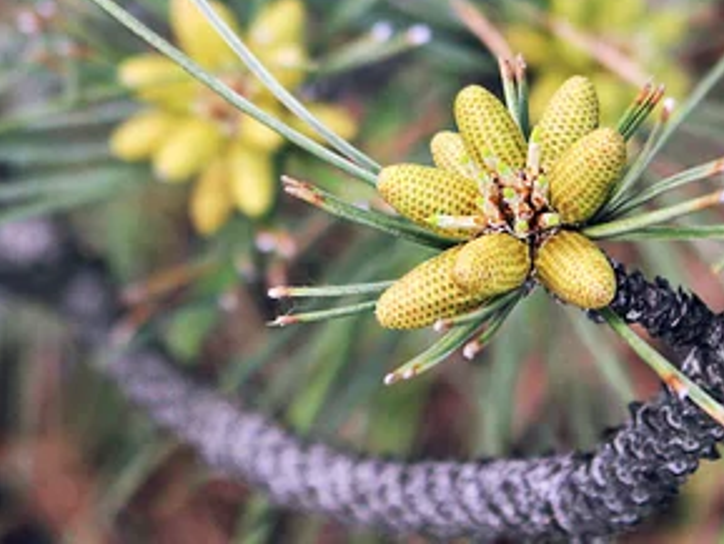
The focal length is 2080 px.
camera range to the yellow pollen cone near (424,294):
31.5 centimetres
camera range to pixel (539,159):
32.8 centimetres
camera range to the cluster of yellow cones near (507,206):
32.3 centimetres
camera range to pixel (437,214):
32.5 centimetres
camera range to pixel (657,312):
32.1 centimetres
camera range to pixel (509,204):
32.3 centimetres
